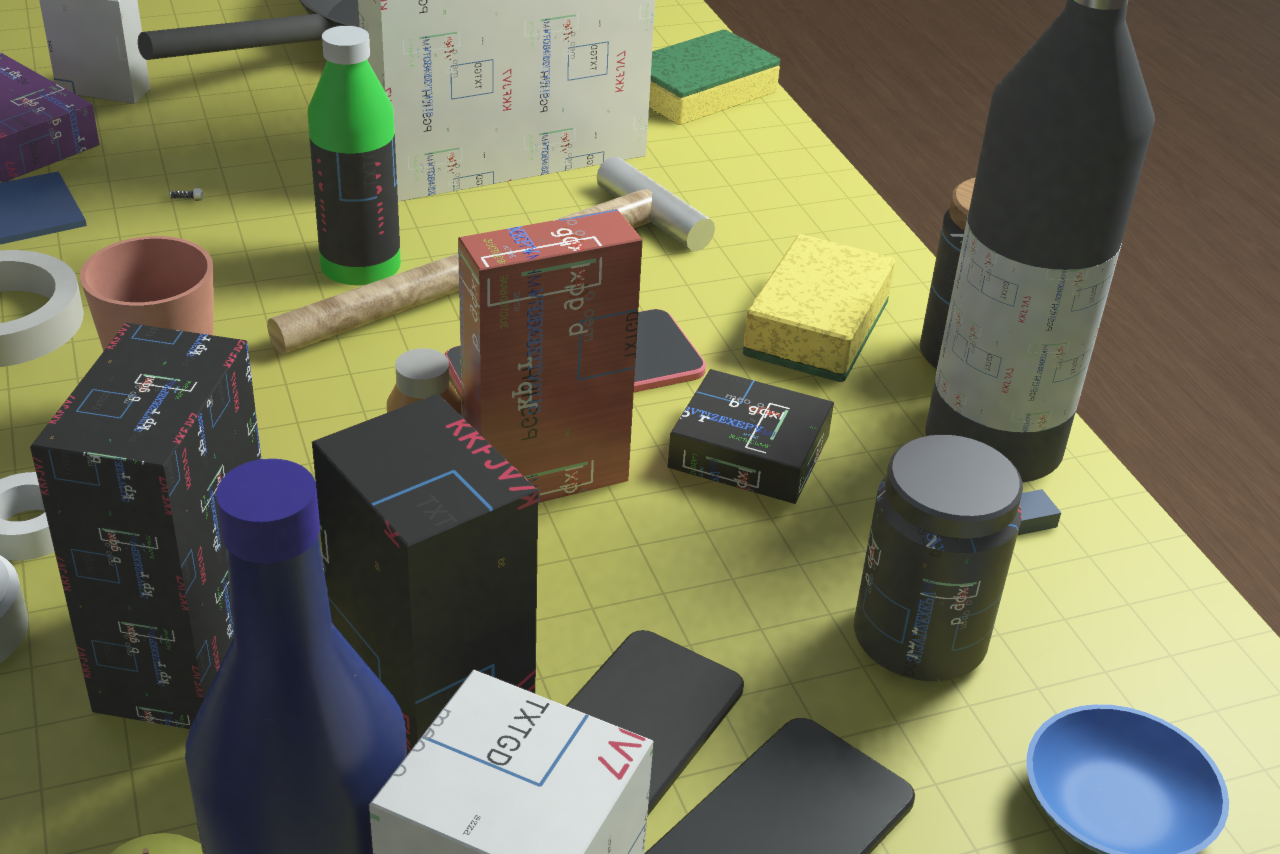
Query: Give me the range from the camera to the hammer at (443,272).
Result: Approx. 110.6 cm
Query: distance camera point (1020,274)
Result: Approx. 90.5 cm
Query: What is the distance between the camera and the sponge at (818,307)?
Result: Approx. 107.0 cm
